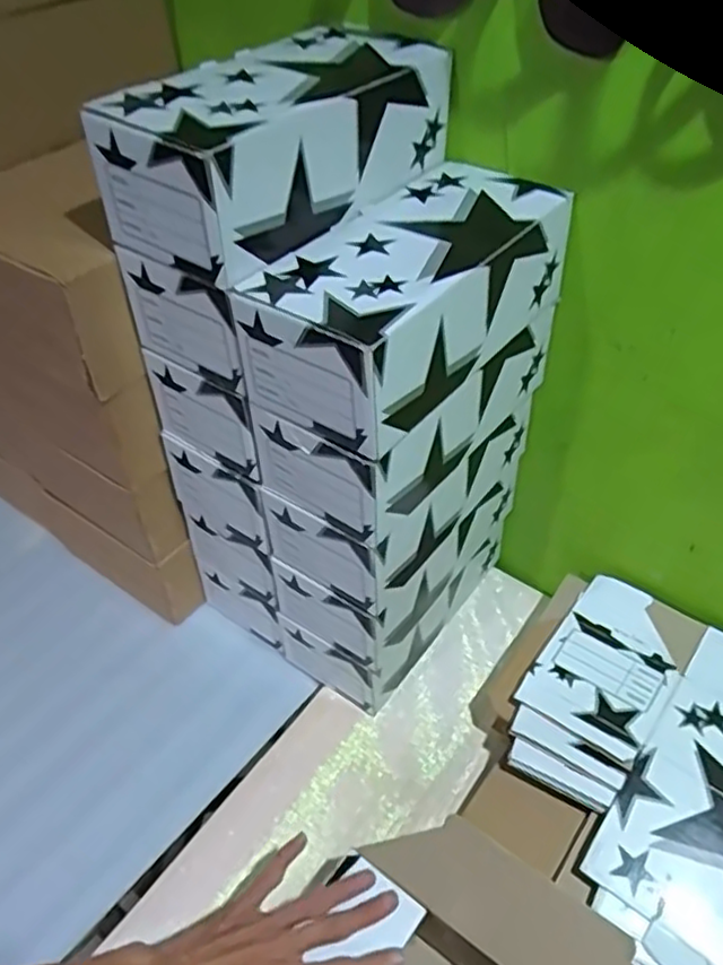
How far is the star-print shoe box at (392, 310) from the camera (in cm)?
55.7
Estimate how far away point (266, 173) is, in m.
0.50
